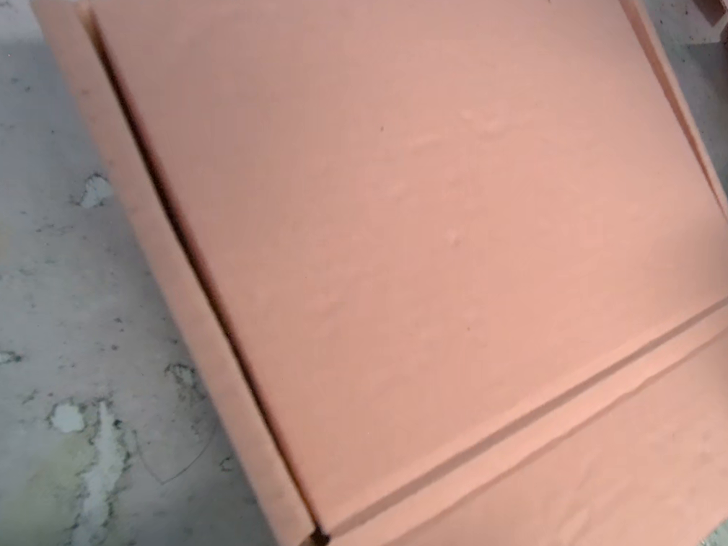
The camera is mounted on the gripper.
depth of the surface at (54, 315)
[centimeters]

The distance from the camera to the surface at (54, 315) is 12.9 centimeters.

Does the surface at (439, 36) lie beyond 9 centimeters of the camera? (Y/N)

Y

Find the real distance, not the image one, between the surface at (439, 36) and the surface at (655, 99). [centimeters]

Straight-line distance, the surface at (439, 36) to the surface at (655, 99): 7.1 centimeters.

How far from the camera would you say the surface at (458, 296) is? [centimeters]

The surface at (458, 296) sits 10.3 centimeters from the camera.

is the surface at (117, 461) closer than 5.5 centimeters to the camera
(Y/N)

N

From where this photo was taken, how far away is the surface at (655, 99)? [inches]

The estimated depth of the surface at (655, 99) from the camera is 5.7 inches.

